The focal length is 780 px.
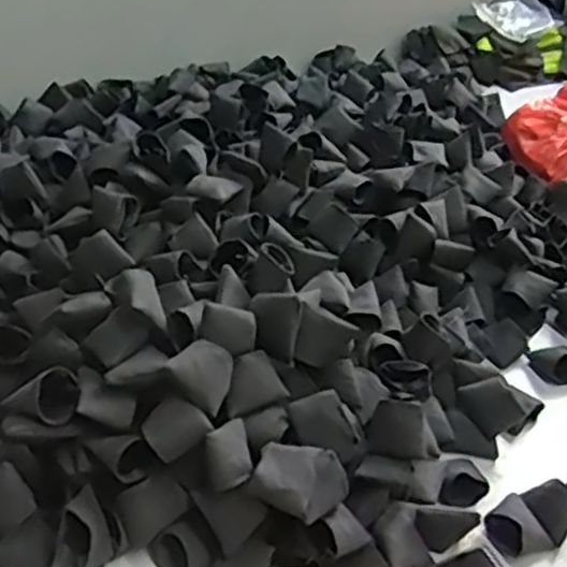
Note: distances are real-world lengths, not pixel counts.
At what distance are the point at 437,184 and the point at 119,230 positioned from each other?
326 mm

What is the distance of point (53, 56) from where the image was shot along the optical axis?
124.2 cm

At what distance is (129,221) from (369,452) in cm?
27.7

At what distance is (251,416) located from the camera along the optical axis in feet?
1.72

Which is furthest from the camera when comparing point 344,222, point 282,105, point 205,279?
point 282,105

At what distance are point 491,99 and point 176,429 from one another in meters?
0.74

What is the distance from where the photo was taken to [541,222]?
798 mm

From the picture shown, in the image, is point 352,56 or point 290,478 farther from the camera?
point 352,56

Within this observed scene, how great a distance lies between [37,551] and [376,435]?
22.6cm

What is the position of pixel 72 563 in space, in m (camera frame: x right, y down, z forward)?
(-0.123, 0.163, 0.479)

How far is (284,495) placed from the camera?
1.547 feet

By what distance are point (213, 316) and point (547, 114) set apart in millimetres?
629

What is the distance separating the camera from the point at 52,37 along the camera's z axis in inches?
47.98

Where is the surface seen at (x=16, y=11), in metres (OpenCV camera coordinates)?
(-0.409, -0.418, 1.187)

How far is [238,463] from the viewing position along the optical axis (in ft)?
1.60

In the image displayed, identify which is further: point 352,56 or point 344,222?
point 352,56

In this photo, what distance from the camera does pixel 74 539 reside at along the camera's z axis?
1.574 ft

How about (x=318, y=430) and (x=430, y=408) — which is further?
(x=430, y=408)

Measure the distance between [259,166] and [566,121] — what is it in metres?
0.45

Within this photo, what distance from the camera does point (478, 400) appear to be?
0.60m

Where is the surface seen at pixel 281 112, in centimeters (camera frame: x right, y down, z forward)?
(-0.2, -18.7, 84.1)

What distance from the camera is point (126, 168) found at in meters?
0.70

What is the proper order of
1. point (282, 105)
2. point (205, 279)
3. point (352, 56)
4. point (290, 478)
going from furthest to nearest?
point (352, 56)
point (282, 105)
point (205, 279)
point (290, 478)
